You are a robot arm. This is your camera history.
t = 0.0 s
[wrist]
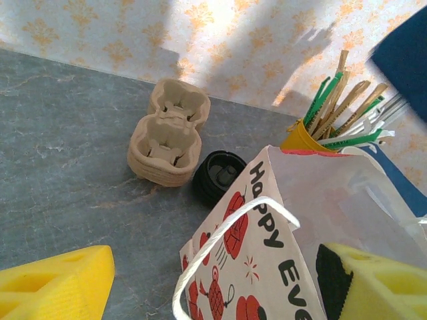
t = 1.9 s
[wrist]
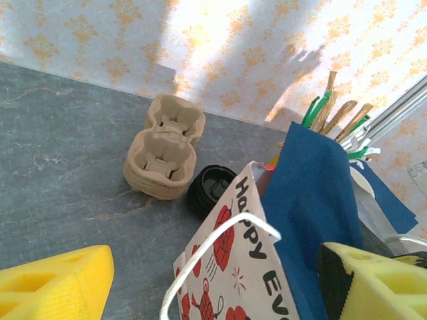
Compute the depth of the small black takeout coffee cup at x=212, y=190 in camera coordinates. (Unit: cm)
45.2
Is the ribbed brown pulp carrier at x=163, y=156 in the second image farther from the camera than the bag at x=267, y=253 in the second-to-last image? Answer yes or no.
yes
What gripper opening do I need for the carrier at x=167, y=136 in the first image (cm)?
10.5
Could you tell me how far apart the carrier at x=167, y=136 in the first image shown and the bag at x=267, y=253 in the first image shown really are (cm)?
30.6
